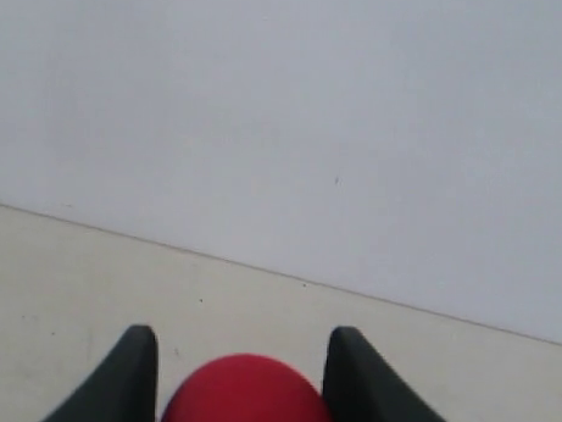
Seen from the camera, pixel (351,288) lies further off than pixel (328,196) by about 6.2 cm.
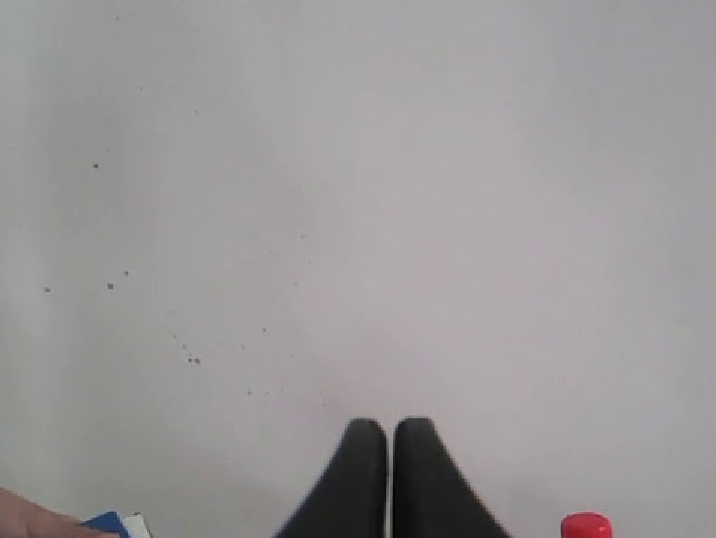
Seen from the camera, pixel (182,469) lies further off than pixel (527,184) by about 15.4 cm.
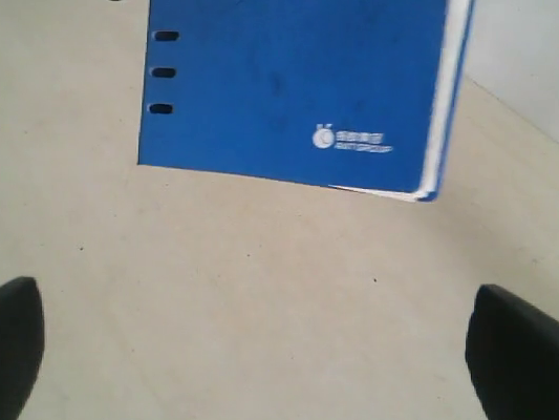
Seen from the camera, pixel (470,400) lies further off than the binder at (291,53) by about 23.9 cm.
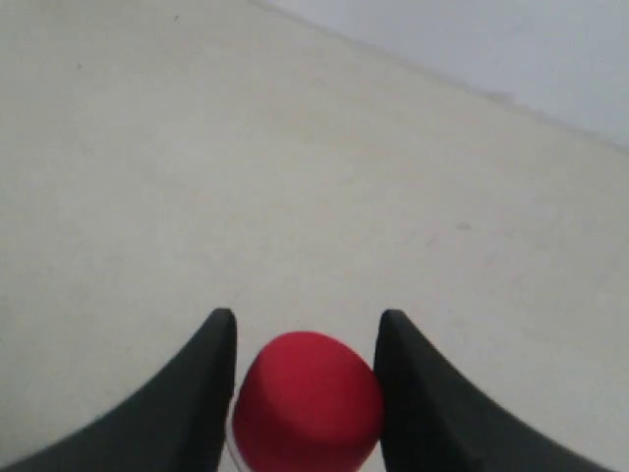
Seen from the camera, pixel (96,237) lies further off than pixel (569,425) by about 5.9 cm.
